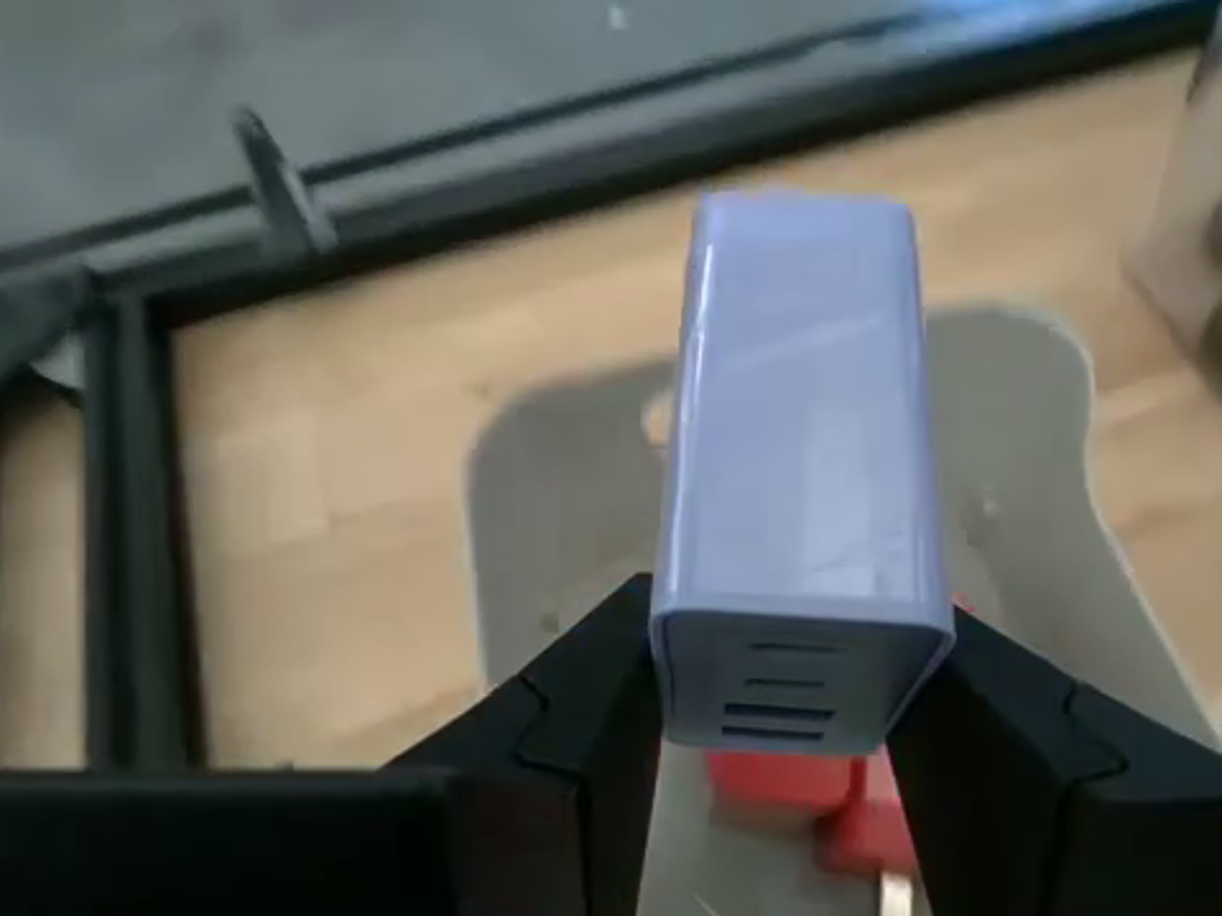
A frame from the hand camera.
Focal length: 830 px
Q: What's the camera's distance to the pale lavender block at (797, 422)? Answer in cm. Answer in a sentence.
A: I'd say 8.2 centimetres.
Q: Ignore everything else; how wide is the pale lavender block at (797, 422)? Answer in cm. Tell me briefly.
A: Around 2.5 centimetres across.
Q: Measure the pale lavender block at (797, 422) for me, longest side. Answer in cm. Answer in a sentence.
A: I make the pale lavender block at (797, 422) about 6.7 centimetres.
